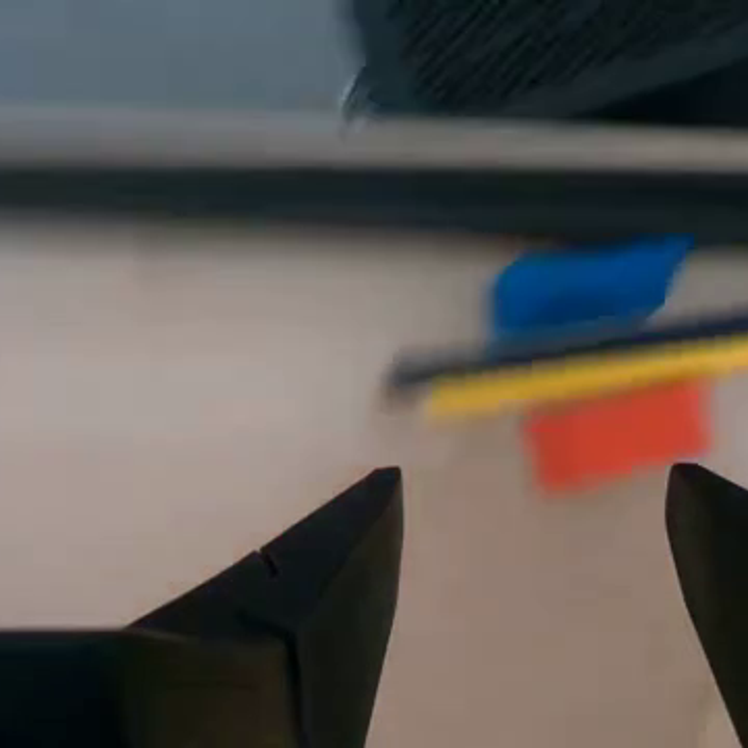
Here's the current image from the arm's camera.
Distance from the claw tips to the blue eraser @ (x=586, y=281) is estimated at 0.08 m.
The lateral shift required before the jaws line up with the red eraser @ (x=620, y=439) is 0.03 m right.
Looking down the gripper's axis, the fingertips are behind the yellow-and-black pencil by 0.07 m.
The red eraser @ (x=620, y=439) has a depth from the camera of 0.18 m.
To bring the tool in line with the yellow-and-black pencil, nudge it right.
